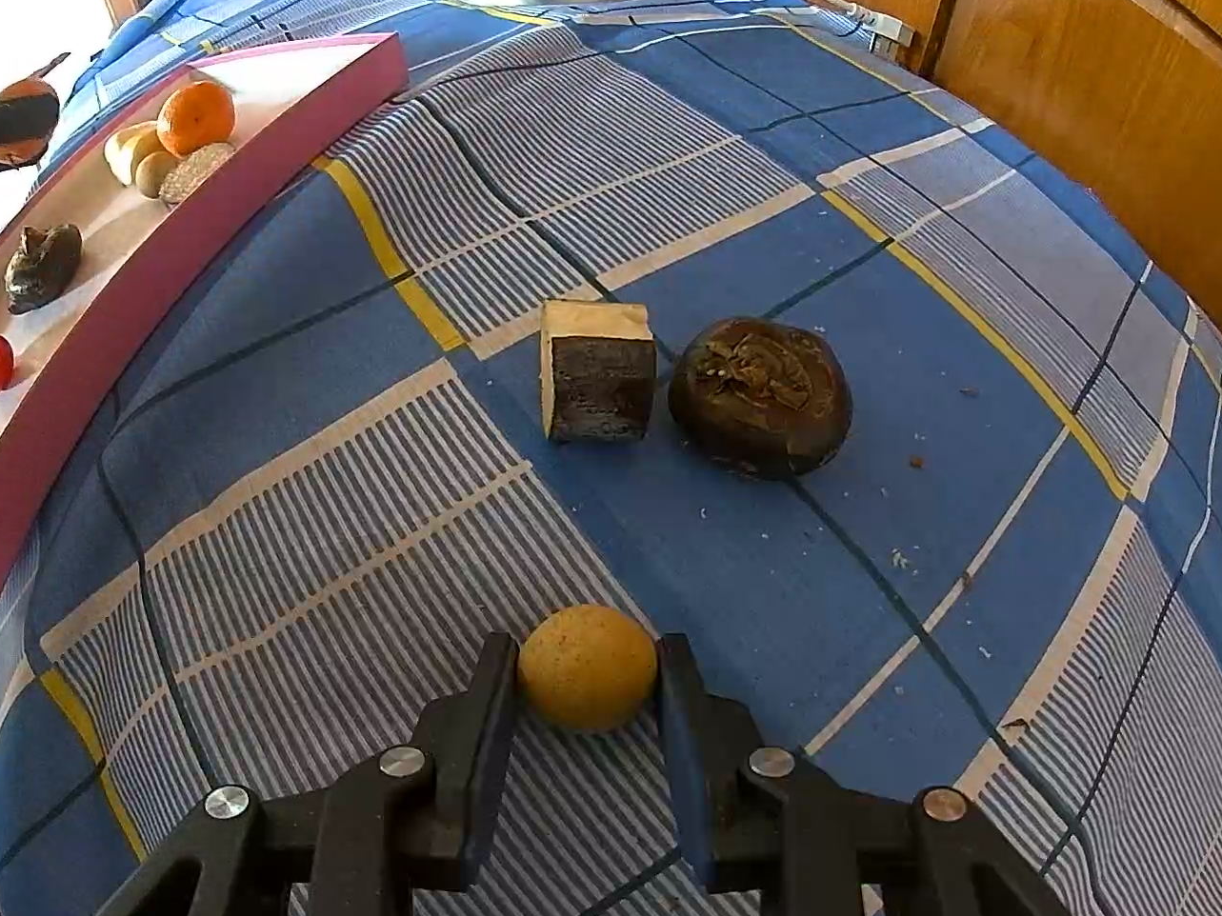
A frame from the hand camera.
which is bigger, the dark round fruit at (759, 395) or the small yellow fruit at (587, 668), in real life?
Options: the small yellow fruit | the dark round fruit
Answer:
the dark round fruit
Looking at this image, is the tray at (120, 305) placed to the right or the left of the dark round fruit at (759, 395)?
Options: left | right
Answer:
left
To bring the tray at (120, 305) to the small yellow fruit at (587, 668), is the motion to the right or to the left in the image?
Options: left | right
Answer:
right
